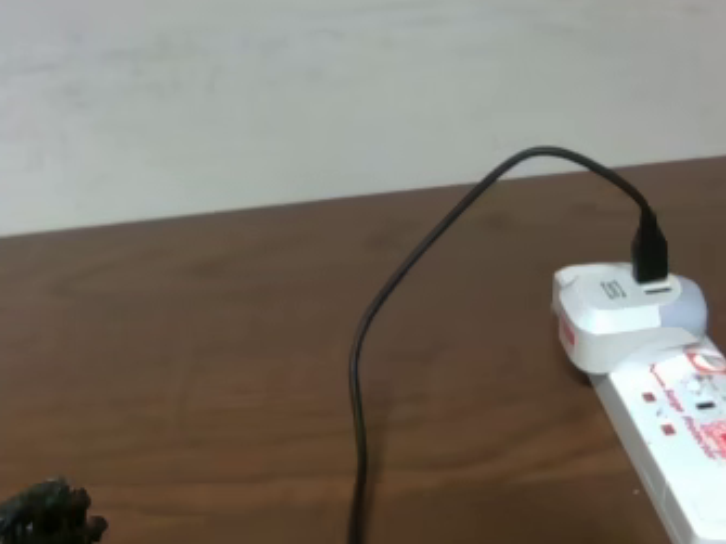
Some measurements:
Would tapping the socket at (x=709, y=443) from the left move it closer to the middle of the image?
no
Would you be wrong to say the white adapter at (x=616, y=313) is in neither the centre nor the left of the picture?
no
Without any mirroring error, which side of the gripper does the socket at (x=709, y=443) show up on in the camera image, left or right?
right
